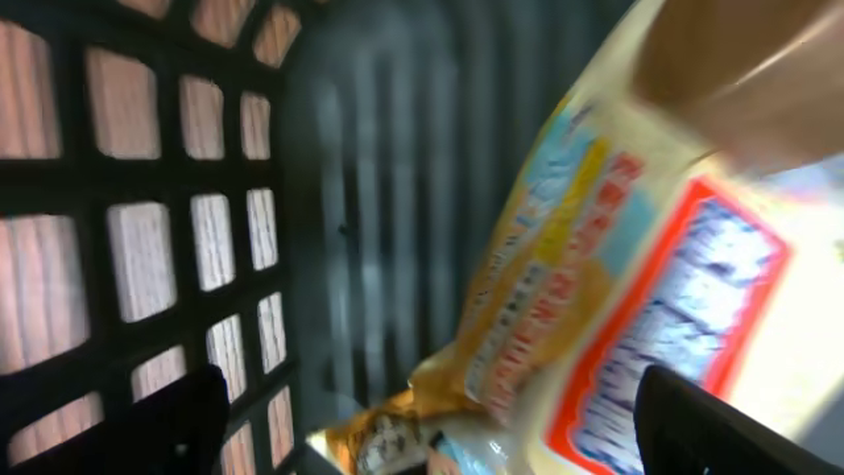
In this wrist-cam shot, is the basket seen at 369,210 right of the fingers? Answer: No.
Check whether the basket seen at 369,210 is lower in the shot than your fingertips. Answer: No.
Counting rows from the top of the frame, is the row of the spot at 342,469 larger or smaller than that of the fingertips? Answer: The row number is larger for the spot at 342,469.
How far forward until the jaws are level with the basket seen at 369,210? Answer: Close to 3.0 in.
